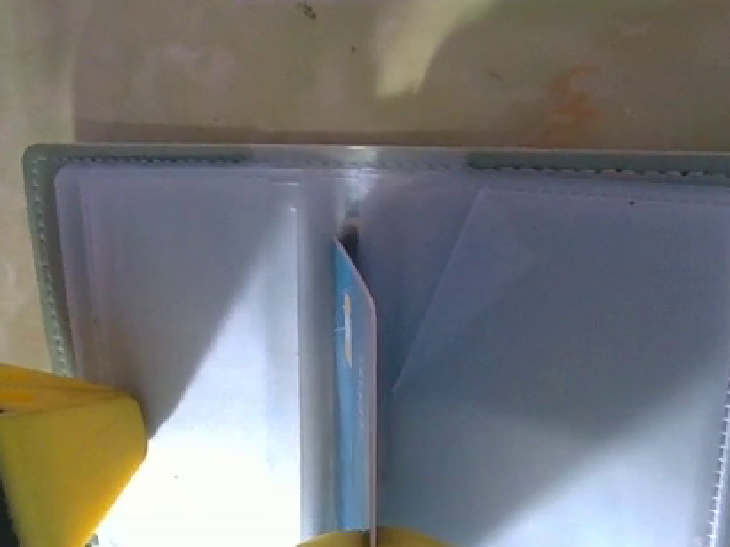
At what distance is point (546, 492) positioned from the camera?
0.374 feet

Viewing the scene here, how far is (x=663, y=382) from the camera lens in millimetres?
103

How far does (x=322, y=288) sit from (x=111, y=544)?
94 millimetres

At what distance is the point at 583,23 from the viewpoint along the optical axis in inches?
4.20

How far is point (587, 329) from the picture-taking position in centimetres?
10.6

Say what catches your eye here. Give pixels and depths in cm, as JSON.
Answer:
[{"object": "blue credit card", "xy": [352, 380], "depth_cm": 12.1}]

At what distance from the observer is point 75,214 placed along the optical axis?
15.0cm

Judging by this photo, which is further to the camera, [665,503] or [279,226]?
[279,226]

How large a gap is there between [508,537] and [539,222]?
5.5 centimetres

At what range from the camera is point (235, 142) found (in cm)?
13.8

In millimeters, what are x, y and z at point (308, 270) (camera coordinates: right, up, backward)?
(-10, 0, -125)

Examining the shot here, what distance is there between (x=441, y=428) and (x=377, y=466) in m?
0.015

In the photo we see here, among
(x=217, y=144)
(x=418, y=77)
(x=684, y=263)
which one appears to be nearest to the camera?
(x=684, y=263)

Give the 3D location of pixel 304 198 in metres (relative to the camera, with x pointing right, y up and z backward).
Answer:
(-0.011, 0.013, -0.124)

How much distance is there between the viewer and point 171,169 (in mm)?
139

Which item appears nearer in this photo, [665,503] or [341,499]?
[665,503]

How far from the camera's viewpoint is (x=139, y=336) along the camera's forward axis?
14.7 cm

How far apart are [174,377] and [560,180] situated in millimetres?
87
